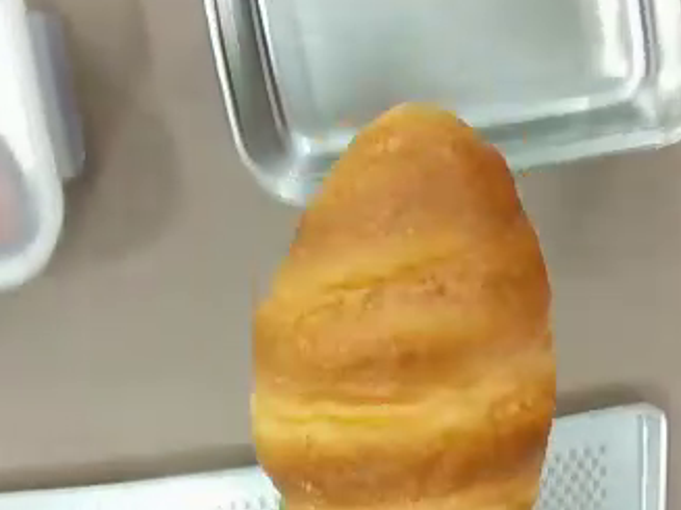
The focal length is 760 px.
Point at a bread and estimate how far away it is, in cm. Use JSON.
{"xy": [405, 371], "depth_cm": 10.0}
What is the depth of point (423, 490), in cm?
10.1
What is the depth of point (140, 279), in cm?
34.1
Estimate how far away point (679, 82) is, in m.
0.282
